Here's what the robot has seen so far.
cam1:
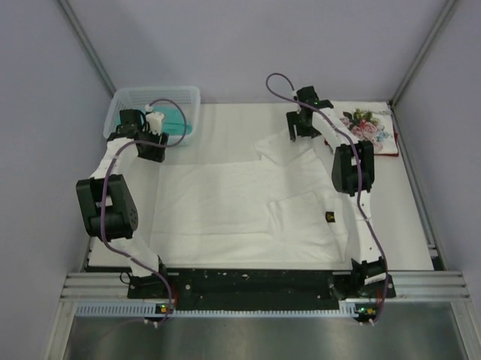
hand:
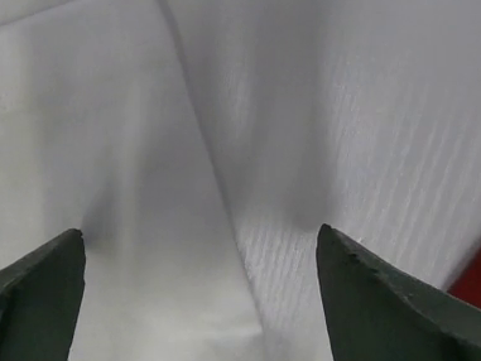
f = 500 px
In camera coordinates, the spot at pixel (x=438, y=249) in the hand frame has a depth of 16.6cm.
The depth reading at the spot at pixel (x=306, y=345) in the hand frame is 17.6cm.
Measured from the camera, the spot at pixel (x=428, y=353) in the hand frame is 7.8cm away.
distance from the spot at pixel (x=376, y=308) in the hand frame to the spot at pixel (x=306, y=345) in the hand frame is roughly 8.2cm
